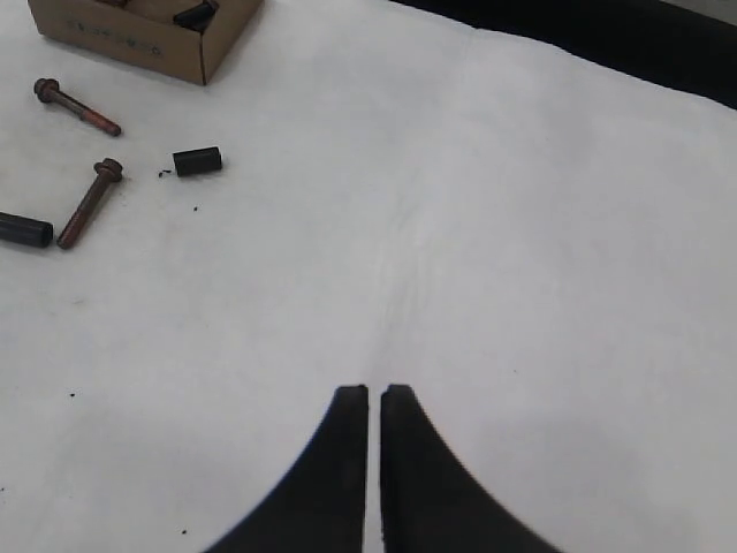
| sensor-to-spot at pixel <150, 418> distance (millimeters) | 343 |
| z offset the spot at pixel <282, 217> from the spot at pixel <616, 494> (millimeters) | 72 |
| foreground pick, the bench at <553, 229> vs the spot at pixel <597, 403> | spot at pixel <597, 403> |
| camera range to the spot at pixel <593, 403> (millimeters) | 396 |
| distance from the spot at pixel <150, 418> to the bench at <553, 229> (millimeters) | 339 |
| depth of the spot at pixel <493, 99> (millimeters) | 551 |
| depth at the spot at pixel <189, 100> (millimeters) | 485 |
